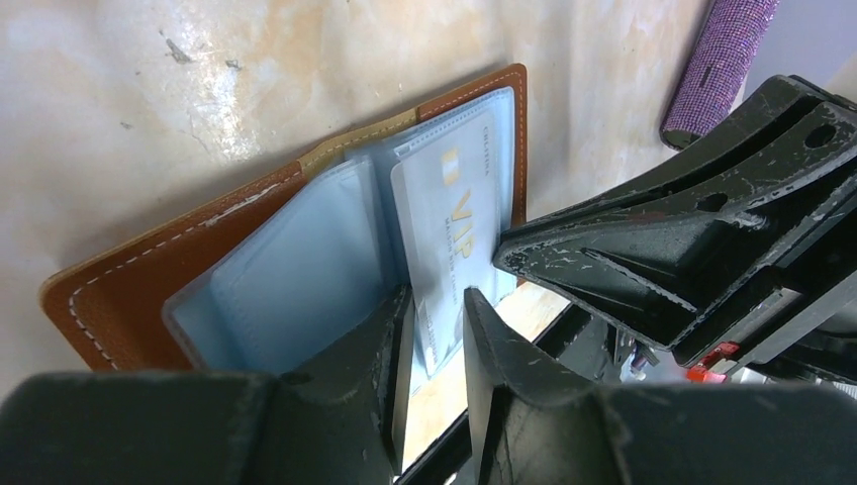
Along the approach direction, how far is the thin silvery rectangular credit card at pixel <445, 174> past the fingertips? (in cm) 2.6 cm
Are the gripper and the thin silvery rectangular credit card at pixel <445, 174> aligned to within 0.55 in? Nope
